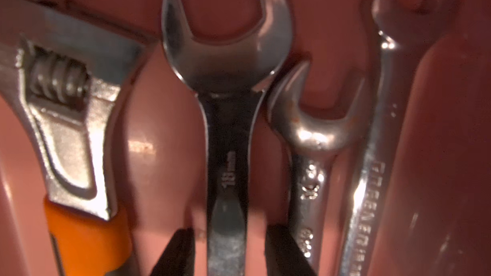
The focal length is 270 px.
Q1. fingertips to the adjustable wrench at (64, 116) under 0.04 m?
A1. no

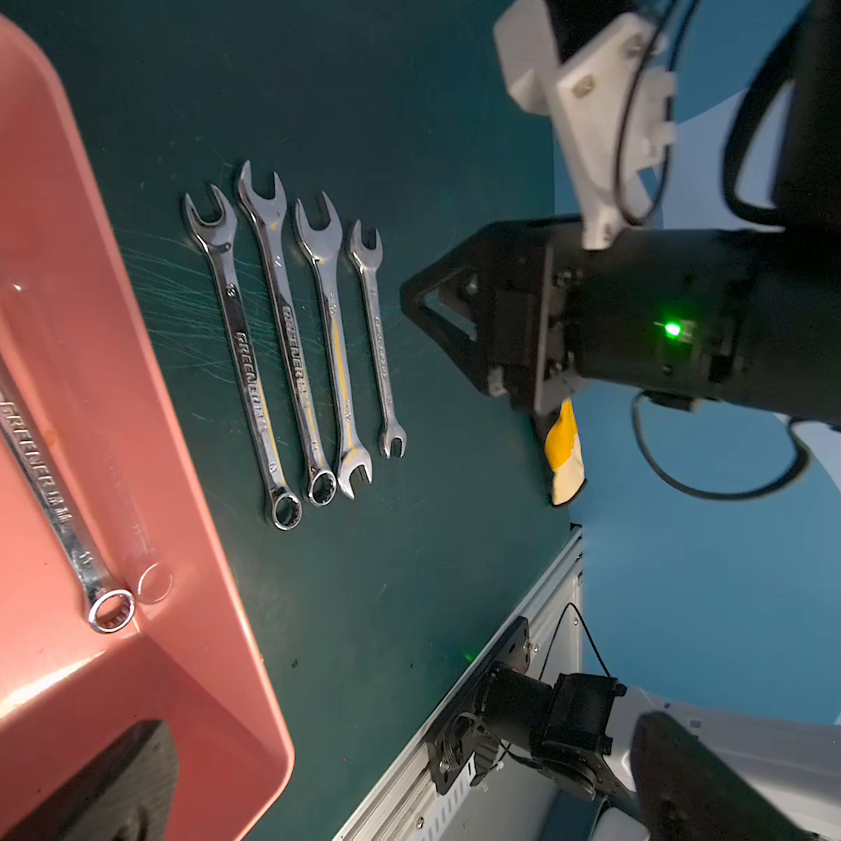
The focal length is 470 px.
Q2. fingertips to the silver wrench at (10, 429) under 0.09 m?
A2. no

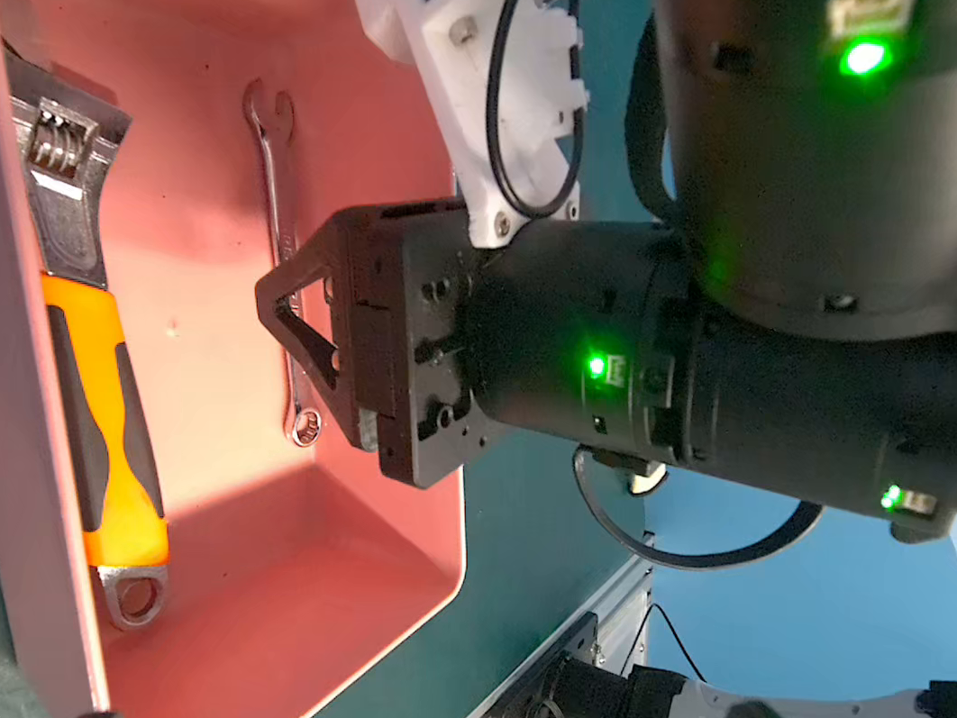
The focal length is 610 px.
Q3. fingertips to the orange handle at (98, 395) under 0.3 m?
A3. yes

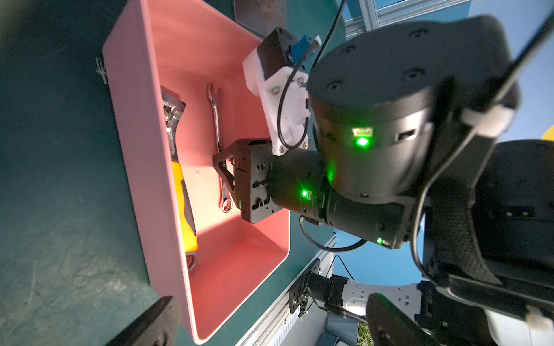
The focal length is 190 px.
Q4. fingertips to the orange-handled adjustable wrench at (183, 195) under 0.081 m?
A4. no

